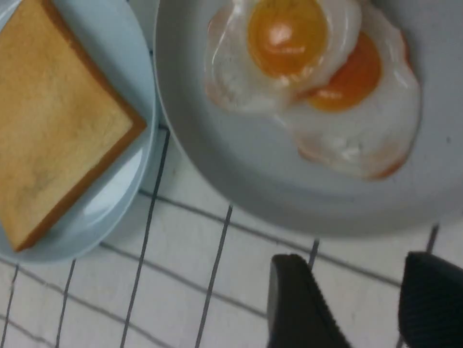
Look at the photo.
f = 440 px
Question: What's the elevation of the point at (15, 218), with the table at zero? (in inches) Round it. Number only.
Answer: 1

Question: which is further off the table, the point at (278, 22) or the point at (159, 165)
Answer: point at (278, 22)

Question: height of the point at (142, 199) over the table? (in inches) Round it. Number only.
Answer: 0

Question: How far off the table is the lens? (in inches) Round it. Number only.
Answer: 9

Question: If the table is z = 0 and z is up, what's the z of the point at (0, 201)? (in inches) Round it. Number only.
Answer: 1

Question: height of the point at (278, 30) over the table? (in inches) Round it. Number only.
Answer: 1

